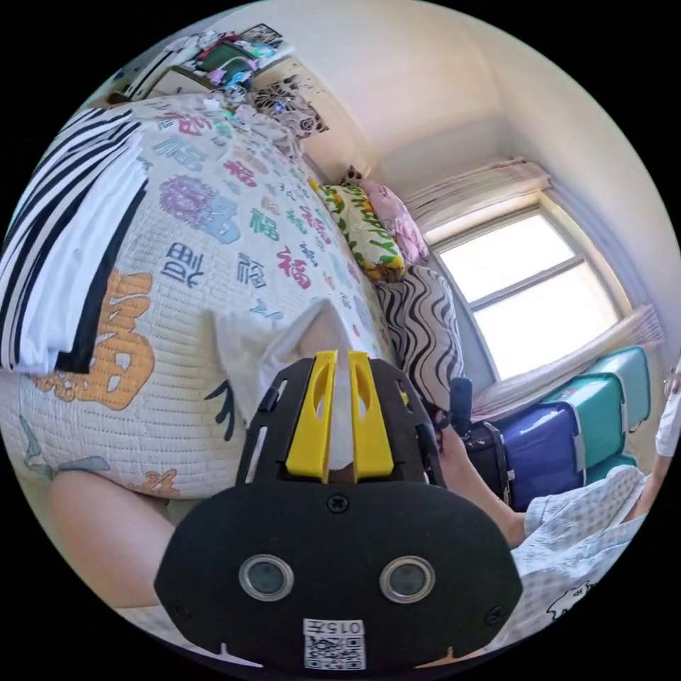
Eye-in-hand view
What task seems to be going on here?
Sorting or folding laundry
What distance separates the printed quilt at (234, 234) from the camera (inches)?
approx. 12.5 inches
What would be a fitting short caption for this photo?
Gripper over a bed in a bedroom
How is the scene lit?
Bright daylight comes in through the window, which looks washed out.
